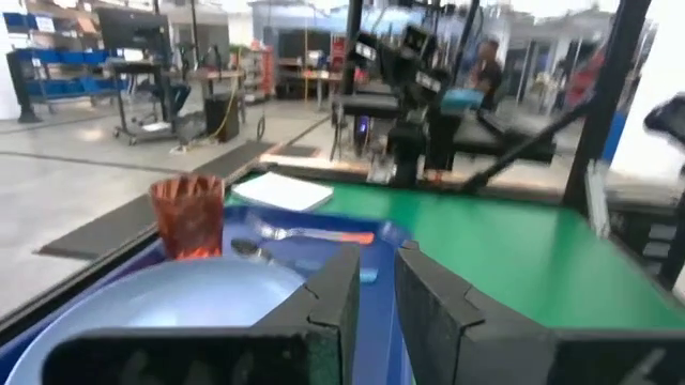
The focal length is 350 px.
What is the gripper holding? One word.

Nothing

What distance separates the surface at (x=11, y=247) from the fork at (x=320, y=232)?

about 254.7 centimetres

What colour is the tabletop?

The tabletop is green.

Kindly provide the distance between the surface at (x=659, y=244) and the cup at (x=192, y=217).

about 93.5 centimetres

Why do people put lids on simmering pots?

A lid keeps heat and steam in, so the food cooks faster and dries out less.

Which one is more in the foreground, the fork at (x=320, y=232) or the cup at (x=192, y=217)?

the cup

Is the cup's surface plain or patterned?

The cup has a mottled, patterned surface.

